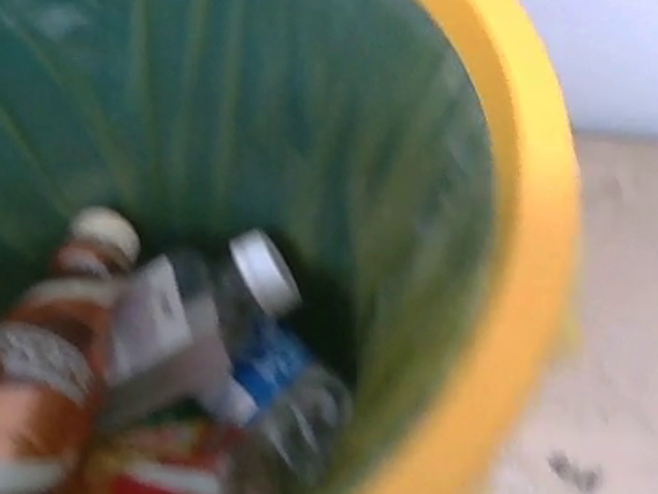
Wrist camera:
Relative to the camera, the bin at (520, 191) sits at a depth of 169 mm.
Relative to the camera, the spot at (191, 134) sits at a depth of 337 mm.
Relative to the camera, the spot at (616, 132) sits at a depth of 588 mm.
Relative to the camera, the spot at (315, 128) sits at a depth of 301 mm.
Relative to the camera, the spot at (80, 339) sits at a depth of 315 mm.
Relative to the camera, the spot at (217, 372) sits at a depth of 363 mm.
